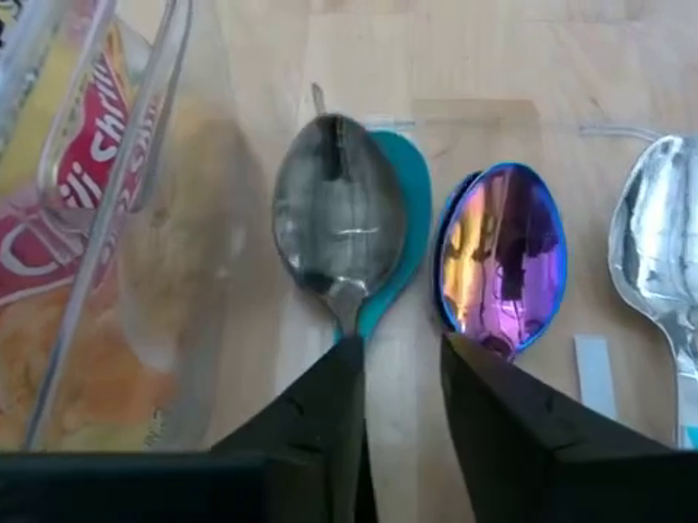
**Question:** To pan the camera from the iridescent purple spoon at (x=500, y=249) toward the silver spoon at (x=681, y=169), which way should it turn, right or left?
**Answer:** Right

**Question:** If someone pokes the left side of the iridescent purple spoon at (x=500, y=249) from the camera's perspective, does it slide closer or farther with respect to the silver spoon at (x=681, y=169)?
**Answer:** Closer

